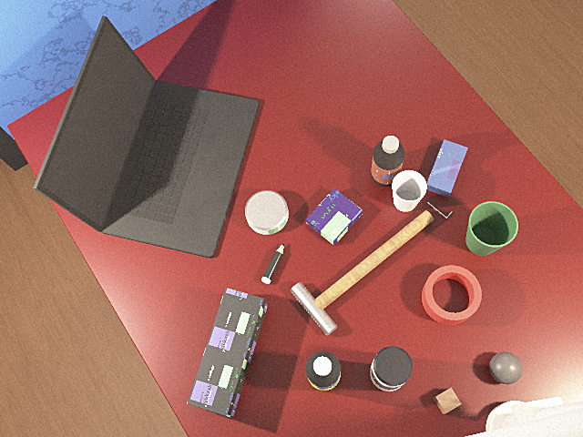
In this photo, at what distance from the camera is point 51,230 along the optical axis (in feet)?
7.71

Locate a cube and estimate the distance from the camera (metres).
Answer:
[447,401], 1.147 metres

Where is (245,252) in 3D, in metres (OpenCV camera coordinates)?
(-0.091, 0.068, 1.295)

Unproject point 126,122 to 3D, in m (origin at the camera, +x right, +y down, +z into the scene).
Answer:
(-0.341, -0.198, 1.342)

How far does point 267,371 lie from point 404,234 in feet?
1.22

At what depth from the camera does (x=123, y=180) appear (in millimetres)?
1351

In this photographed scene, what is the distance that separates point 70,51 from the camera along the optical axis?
1359 millimetres

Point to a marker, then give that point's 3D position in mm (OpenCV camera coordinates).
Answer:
[272, 265], at (-36, 91, 1264)

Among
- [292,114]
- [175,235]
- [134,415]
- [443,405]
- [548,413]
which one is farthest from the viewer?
[134,415]

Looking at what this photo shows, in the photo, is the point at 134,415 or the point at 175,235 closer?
the point at 175,235

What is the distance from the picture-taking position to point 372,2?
146.9 centimetres

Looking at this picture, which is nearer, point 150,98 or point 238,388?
point 238,388

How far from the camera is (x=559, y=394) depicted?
1.17 m

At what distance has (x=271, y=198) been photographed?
1.29 m

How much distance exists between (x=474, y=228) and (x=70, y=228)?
814mm

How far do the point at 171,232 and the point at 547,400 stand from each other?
0.75 m

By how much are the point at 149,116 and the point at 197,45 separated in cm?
20.2

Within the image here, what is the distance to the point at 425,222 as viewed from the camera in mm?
1267

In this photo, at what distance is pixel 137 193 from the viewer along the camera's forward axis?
1.34 m
